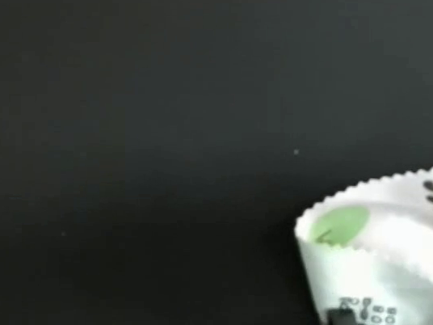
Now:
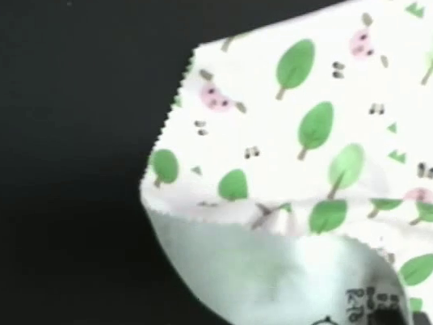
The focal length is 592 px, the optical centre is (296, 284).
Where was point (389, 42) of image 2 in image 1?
out of view
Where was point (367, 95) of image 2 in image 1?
out of view
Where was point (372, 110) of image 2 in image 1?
out of view
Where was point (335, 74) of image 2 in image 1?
out of view
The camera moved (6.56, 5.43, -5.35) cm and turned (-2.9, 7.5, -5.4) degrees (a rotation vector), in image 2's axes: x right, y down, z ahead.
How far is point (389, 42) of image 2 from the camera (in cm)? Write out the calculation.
Same point in image 1: out of view, so can't triangulate
Depth ≈ 21.9 cm
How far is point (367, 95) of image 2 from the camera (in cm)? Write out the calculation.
Same point in image 1: out of view, so can't triangulate
Depth ≈ 22.7 cm
